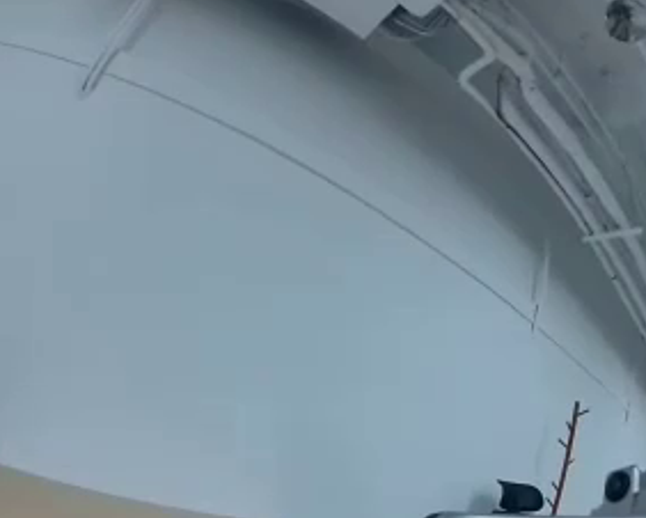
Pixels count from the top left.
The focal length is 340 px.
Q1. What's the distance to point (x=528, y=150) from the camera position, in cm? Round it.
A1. 169 cm

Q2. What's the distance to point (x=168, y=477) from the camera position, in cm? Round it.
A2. 87 cm

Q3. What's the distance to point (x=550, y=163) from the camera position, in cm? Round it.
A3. 168 cm

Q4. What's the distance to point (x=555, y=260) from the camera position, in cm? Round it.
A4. 228 cm

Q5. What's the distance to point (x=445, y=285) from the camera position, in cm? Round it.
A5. 164 cm

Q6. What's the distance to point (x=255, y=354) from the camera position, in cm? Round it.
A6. 111 cm

